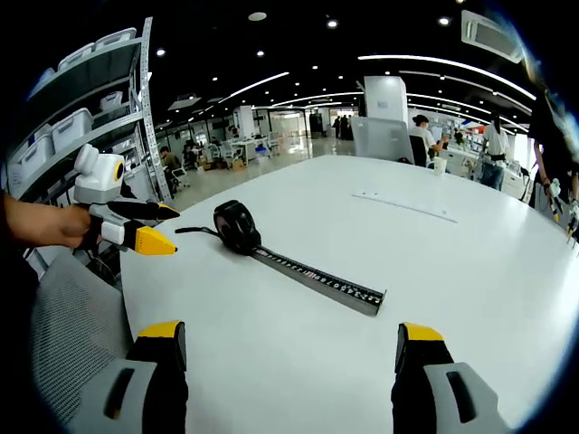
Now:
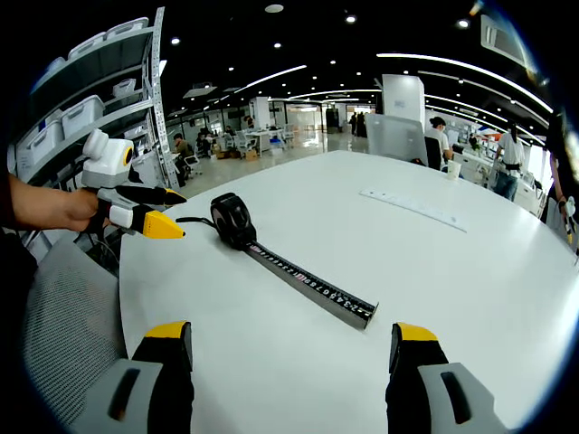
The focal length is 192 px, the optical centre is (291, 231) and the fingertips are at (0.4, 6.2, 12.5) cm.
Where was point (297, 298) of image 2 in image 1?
[307, 295]
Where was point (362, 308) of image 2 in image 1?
[372, 296]
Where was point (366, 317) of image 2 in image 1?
[377, 304]
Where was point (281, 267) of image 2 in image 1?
[290, 267]
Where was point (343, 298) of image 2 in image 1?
[353, 289]
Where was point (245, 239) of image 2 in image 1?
[251, 244]
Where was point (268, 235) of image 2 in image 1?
[271, 239]
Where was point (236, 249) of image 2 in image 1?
[242, 254]
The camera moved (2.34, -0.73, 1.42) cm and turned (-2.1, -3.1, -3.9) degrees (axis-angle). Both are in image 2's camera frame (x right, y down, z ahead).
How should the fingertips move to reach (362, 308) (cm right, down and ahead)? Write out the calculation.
Match in image 1: (372, 296)
Lens distortion: large, but it mostly cancels out here
Corrected for the turn = (372, 296) rotated by (2.1, 3.1, 3.9) degrees = (379, 295)
Disparity in x = 379 − 362 = 17 px
Pixels from centre = 379 − 291 = 88 px
Depth = (focal length × move right − pixels from centre × move ahead) ÷ disparity = (192 × 2.34 − 88 × 1.42) ÷ 17 = (449.28 − 124.96) ÷ 17 = 324.32 ÷ 17 = 19.1 cm
Right of the camera ≈ 7.9 cm
Down from the camera ≈ 8.6 cm
Offset = (right, down, depth) − fingertips = (7.9, 8.6, 19.1) − (0.4, 6.2, 12.5) = (7.5, 2.4, 6.6) cm
Between the fingers? no
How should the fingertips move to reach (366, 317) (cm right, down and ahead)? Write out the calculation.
Match in image 1: (377, 304)
Lens distortion: too large to triangulate
Depth by eye ≈ 17.0 cm
Right of the camera ≈ 7.6 cm
Down from the camera ≈ 8.8 cm
Offset = (right, down, depth) − fingertips = (7.6, 8.8, 17.0) − (0.4, 6.2, 12.5) = (7.2, 2.6, 4.5) cm
Between the fingers? no
